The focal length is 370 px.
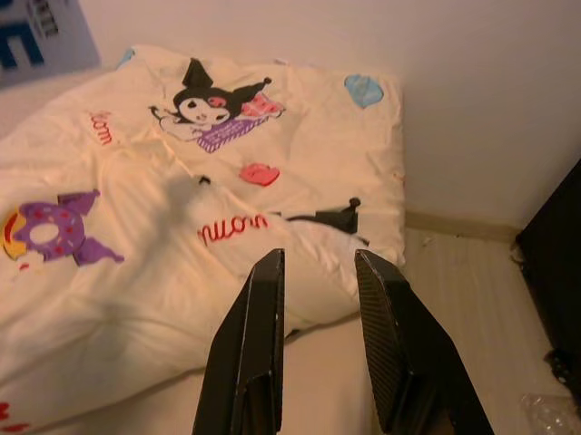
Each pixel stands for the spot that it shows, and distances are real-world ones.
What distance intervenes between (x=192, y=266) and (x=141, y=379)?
0.396ft

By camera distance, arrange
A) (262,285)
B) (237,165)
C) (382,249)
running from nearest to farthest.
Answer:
(262,285) < (382,249) < (237,165)

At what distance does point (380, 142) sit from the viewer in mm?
648

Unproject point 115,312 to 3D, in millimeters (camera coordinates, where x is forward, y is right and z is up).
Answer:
(371, -173, -95)

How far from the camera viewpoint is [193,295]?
15.25 inches

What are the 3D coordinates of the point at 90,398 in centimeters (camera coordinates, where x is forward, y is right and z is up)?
(35.9, -19.2, -17.5)

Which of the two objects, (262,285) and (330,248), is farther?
(330,248)

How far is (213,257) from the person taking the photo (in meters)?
0.404

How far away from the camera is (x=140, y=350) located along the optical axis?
1.212ft

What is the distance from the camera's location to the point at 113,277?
0.387 meters

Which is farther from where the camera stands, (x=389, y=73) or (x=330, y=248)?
(x=389, y=73)

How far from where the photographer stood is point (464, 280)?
995mm

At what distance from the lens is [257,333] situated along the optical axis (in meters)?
0.075

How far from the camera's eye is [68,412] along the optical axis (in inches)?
14.10

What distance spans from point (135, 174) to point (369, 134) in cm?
40.2

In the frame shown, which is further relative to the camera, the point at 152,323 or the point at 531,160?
the point at 531,160

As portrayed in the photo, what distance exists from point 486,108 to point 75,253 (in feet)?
2.770

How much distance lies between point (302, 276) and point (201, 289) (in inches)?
4.27

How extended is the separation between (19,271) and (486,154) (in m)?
0.932

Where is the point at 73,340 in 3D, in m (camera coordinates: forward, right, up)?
(0.353, -0.204, -0.117)

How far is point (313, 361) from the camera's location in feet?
1.443

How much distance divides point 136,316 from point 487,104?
0.825 m

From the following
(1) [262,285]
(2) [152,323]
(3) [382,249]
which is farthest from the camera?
(3) [382,249]
